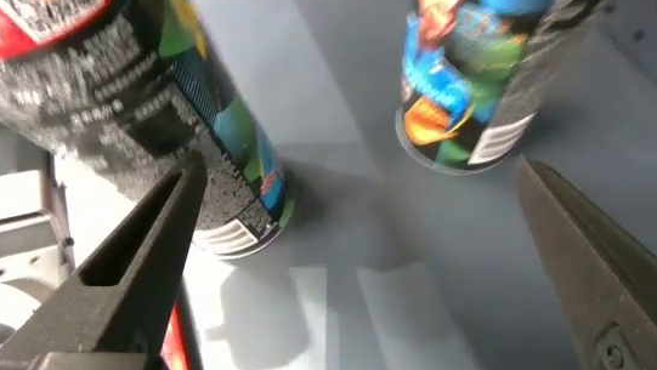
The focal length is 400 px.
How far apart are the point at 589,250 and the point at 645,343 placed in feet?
0.07

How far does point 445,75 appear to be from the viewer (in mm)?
157

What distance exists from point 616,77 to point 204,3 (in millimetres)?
277

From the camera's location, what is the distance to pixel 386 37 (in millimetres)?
261

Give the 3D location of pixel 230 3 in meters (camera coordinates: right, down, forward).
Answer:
(-0.072, -0.133, 0.286)

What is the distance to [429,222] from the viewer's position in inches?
7.98

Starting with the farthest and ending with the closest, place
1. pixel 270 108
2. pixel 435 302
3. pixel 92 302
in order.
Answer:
pixel 270 108 > pixel 435 302 > pixel 92 302

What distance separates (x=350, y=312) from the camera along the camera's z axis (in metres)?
0.18

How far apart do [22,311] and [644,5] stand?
0.54 metres

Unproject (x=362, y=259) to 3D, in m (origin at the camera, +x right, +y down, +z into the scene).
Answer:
(0.016, 0.036, 0.196)

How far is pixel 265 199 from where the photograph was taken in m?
0.18

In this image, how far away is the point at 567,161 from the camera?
21.4 centimetres

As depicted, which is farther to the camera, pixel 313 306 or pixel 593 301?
pixel 313 306

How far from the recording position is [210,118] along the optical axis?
129mm

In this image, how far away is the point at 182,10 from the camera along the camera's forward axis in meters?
0.11

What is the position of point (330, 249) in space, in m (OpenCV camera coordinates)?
(0.001, 0.032, 0.199)

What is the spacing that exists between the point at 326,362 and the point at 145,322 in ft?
0.37

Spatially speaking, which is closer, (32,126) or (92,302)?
(92,302)

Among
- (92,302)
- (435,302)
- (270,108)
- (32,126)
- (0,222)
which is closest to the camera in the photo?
(92,302)

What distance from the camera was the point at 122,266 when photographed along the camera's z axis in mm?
85

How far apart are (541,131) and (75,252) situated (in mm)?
467

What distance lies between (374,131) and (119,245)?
16.5cm

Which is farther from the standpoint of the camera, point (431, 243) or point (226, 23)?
point (226, 23)
